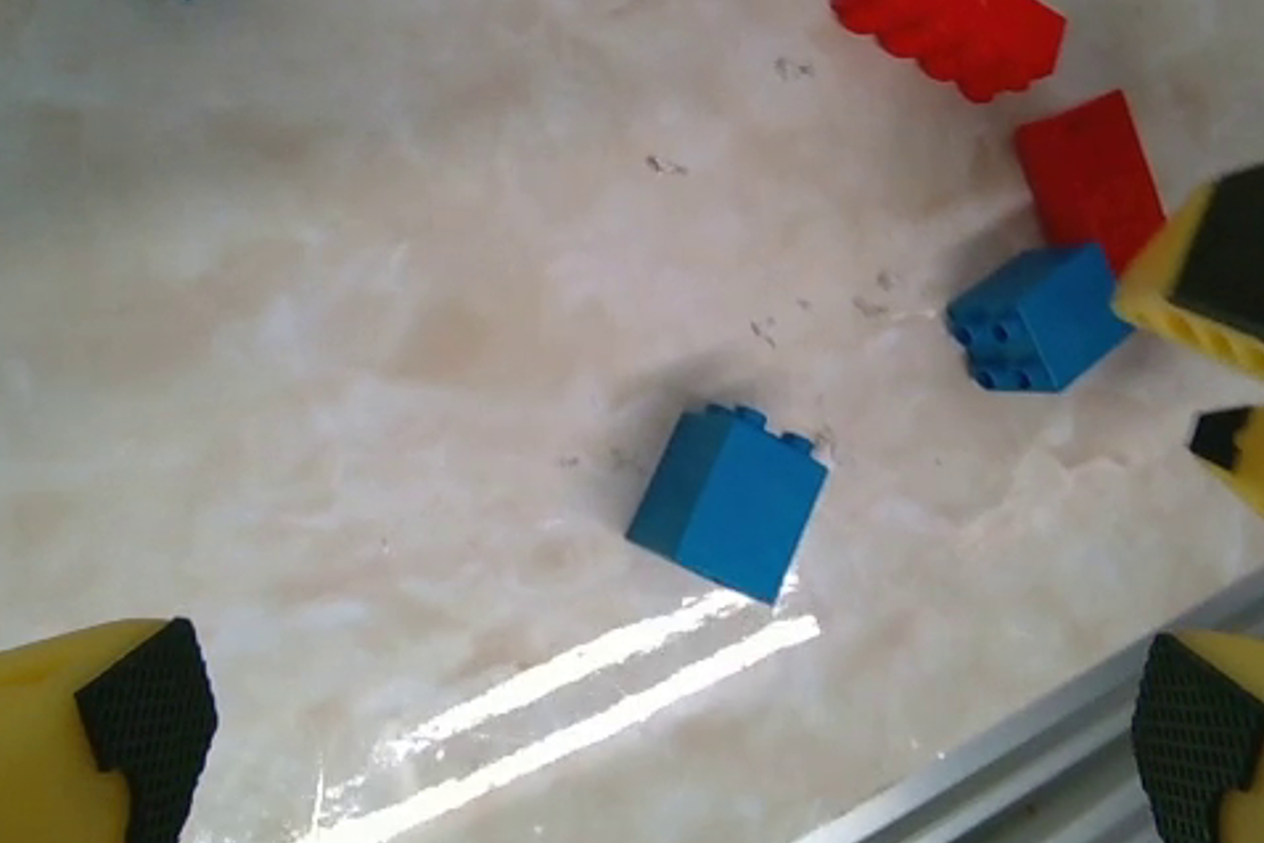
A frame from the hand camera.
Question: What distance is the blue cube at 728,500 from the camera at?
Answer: ~259 millimeters

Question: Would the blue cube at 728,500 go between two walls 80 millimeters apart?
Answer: yes

